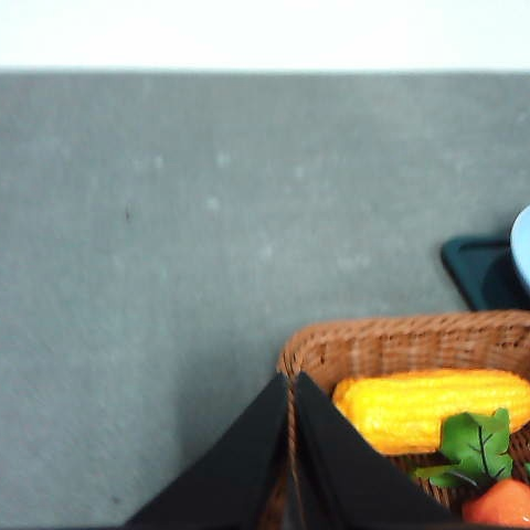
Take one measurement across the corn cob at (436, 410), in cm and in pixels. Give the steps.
Real size: about 4.0 cm
Endpoints: (433, 370), (440, 441)
Size in pixels = sqrt((440 - 433)^2 + (441 - 370)^2) = 71 px
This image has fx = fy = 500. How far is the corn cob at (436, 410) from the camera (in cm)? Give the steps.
Depth = focal length * real size / size in pixels = 500 * 4.0 / 71 = 28.2 cm
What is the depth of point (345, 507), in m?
0.07
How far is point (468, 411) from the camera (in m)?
0.29
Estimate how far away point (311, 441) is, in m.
0.09
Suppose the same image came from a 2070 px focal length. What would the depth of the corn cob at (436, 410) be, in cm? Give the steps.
Depth = focal length * real size / size in pixels = 2070 * 4.0 / 71 = 116.6 cm
